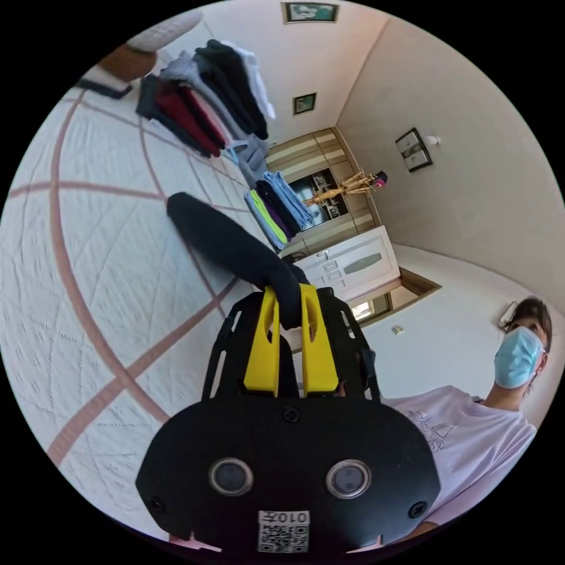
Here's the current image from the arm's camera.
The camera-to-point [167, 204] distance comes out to 0.24 m.
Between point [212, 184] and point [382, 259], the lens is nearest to point [212, 184].
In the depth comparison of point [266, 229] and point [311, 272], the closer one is point [266, 229].
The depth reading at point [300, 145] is 3.56 m.
